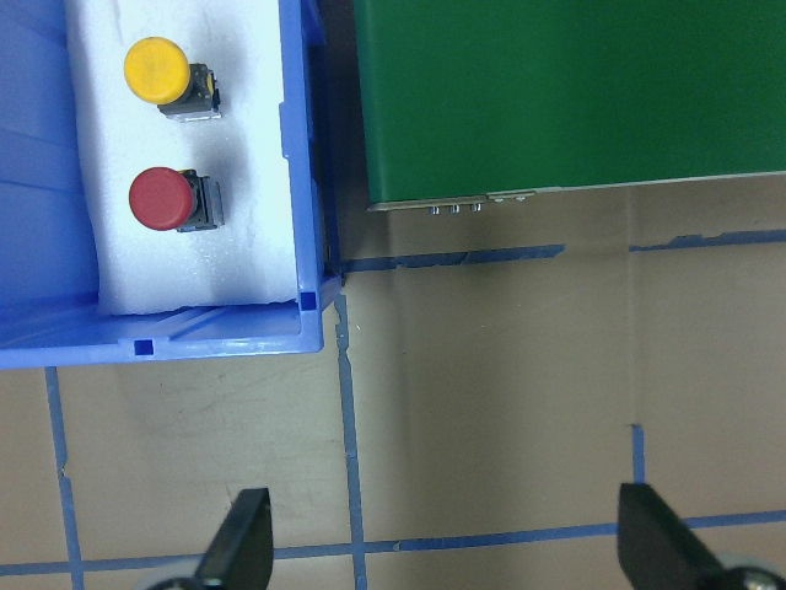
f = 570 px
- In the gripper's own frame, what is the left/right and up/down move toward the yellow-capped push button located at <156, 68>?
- Left 15.6cm, up 17.5cm.
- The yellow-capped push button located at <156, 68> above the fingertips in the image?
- Yes.
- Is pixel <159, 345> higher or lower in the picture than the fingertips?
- Higher.
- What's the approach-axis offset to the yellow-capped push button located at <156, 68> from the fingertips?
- 19.9cm.
